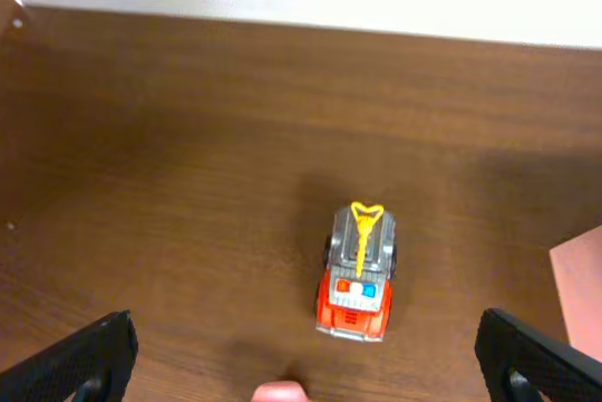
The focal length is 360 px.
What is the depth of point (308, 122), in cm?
40.7
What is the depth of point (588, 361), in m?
0.065
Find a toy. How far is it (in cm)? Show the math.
Location: (360, 249)
Endpoints: (348, 339), (367, 206)
Size in pixels = √((367 − 348)² + (339 − 206)²) = 134 px
True size ≈ 11.0 cm
Distance from the camera = focal length × true size ÷ size in pixels = 360 × 11.0 ÷ 134 = 29.6 cm
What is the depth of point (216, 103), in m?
0.428
